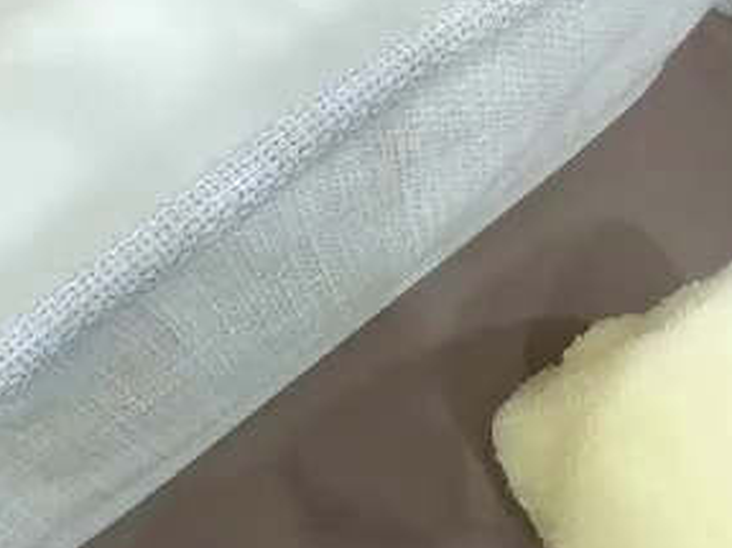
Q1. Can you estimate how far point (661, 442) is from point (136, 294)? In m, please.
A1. 0.116

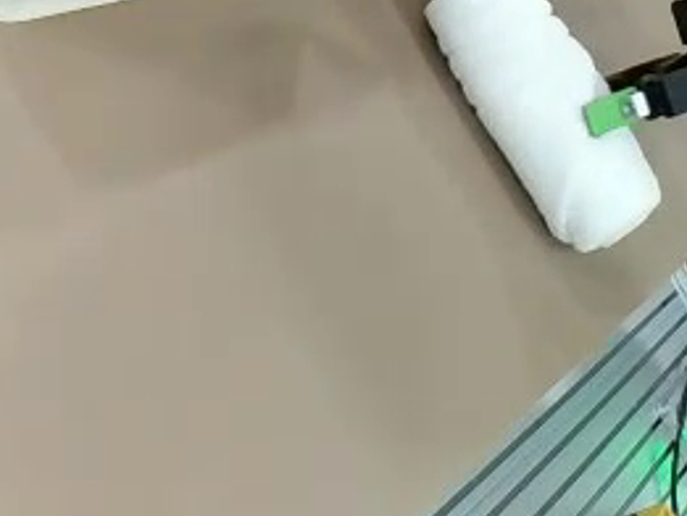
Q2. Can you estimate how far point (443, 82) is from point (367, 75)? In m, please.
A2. 0.076

